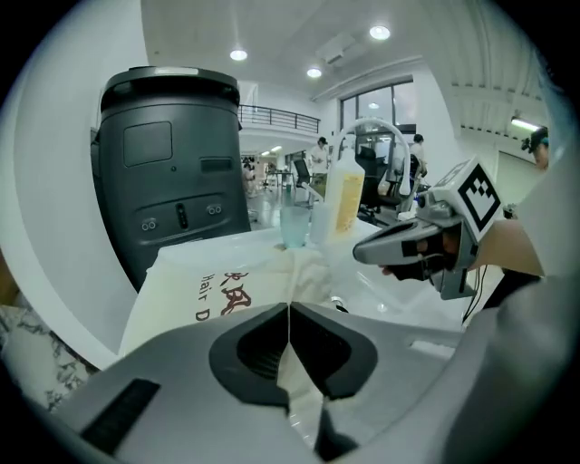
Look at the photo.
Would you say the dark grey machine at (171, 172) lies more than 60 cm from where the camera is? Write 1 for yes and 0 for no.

0

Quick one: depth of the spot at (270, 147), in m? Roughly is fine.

4.78

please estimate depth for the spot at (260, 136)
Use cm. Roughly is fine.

441

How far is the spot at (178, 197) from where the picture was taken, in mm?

365

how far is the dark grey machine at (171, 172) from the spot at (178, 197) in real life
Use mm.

81

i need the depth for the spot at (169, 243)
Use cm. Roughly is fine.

38

